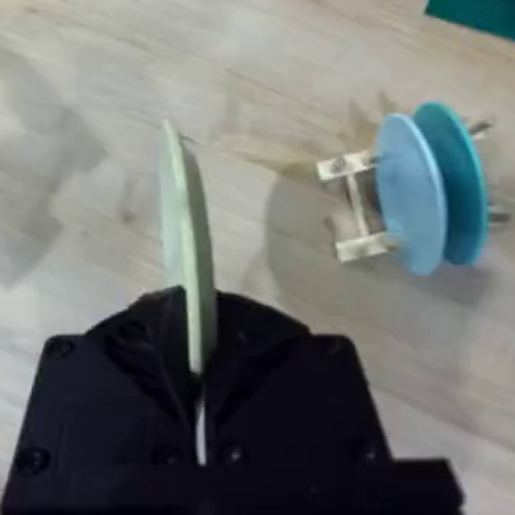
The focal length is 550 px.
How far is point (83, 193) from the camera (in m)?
0.497
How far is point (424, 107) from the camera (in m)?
0.371
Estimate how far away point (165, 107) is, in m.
0.477
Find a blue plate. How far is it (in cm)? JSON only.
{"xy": [407, 171], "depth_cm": 37.1}
